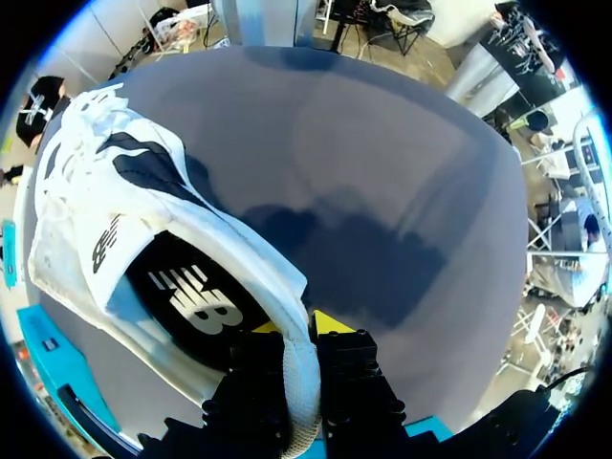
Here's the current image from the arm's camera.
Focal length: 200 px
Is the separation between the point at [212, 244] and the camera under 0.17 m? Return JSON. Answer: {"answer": true}
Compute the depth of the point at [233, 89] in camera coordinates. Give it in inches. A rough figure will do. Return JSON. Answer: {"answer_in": 9}
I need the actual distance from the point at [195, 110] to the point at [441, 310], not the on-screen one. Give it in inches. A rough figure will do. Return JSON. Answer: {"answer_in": 18}
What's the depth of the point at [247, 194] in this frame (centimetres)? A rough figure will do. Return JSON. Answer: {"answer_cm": 21}
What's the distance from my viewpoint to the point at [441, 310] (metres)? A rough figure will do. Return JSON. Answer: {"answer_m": 0.23}
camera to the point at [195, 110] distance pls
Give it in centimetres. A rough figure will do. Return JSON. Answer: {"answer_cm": 21}
